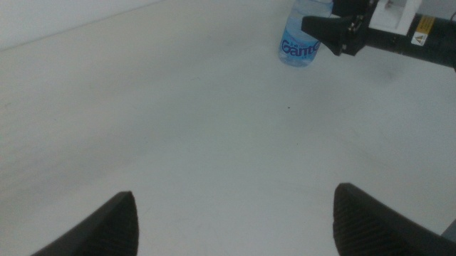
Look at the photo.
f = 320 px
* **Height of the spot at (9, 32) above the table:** 0.031m
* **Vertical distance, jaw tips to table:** 0.264m
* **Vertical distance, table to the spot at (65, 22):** 0.020m
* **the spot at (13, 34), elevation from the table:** 0.025m
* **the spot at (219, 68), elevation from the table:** 0.000m
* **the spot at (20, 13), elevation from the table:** 0.058m
